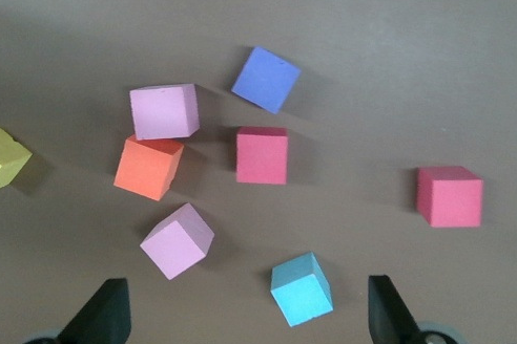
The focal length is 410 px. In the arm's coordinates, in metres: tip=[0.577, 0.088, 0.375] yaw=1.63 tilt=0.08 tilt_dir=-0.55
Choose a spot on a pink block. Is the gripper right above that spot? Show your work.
Pink block: pixel (448, 190)
Where the gripper would land: (278, 133)
Offset right in the image ~ 0.202 m
Offset up in the image ~ -0.068 m
Image right, in the arm's axes = (cos(yaw), sin(yaw)) = (cos(1.63), sin(1.63)) = (-0.059, 0.998)
Image up, in the arm's axes = (-sin(yaw), cos(yaw)) = (-0.998, -0.059)
Move = offset right * image right + offset up * image up = 0.202 * (-0.059, 0.998) + (-0.068) * (-0.998, -0.059) = (0.056, 0.206) m
Goal = tip + move = (0.577, 0.088) + (0.056, 0.206) = (0.633, 0.294) m
Length of the move = sqrt(0.056**2 + 0.206**2) = 0.213 m
Lined up (within 0.02 m)? 0.213 >= 0.02, so no
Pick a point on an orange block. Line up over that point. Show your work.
Orange block: pixel (149, 160)
Where the gripper would land: (278, 133)
Offset right in the image ~ -0.153 m
Offset up in the image ~ -0.031 m
Image right, in the arm's axes = (cos(yaw), sin(yaw)) = (cos(1.63), sin(1.63)) = (-0.059, 0.998)
Image up, in the arm's axes = (-sin(yaw), cos(yaw)) = (-0.998, -0.059)
Move = offset right * image right + offset up * image up = -0.153 * (-0.059, 0.998) + (-0.031) * (-0.998, -0.059) = (0.040, -0.151) m
Goal = tip + move = (0.577, 0.088) + (0.040, -0.151) = (0.617, -0.063) m
Length of the move = sqrt(0.040**2 + (-0.151)**2) = 0.156 m
Already lined up (within 0.02 m)? 0.156 >= 0.02, so no
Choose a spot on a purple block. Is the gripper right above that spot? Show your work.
Purple block: pixel (165, 113)
Where the gripper would land: (278, 133)
Offset right in the image ~ -0.131 m
Offset up in the image ~ 0.026 m
Image right, in the arm's axes = (cos(yaw), sin(yaw)) = (cos(1.63), sin(1.63)) = (-0.059, 0.998)
Image up, in the arm's axes = (-sin(yaw), cos(yaw)) = (-0.998, -0.059)
Move = offset right * image right + offset up * image up = -0.131 * (-0.059, 0.998) + 0.026 * (-0.998, -0.059) = (-0.018, -0.132) m
Goal = tip + move = (0.577, 0.088) + (-0.018, -0.132) = (0.559, -0.044) m
Length of the move = sqrt((-0.018)**2 + (-0.132)**2) = 0.133 m
Lined up (within 0.02 m)? 0.133 >= 0.02, so no
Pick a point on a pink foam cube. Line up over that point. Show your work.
Pink foam cube: pixel (180, 241)
Where the gripper would land: (278, 133)
Offset right in the image ~ -0.121 m
Offset up in the image ~ -0.133 m
Image right, in the arm's axes = (cos(yaw), sin(yaw)) = (cos(1.63), sin(1.63)) = (-0.059, 0.998)
Image up, in the arm's axes = (-sin(yaw), cos(yaw)) = (-0.998, -0.059)
Move = offset right * image right + offset up * image up = -0.121 * (-0.059, 0.998) + (-0.133) * (-0.998, -0.059) = (0.140, -0.113) m
Goal = tip + move = (0.577, 0.088) + (0.140, -0.113) = (0.717, -0.025) m
Length of the move = sqrt(0.140**2 + (-0.113)**2) = 0.180 m
Already lined up (within 0.02 m)? 0.180 >= 0.02, so no
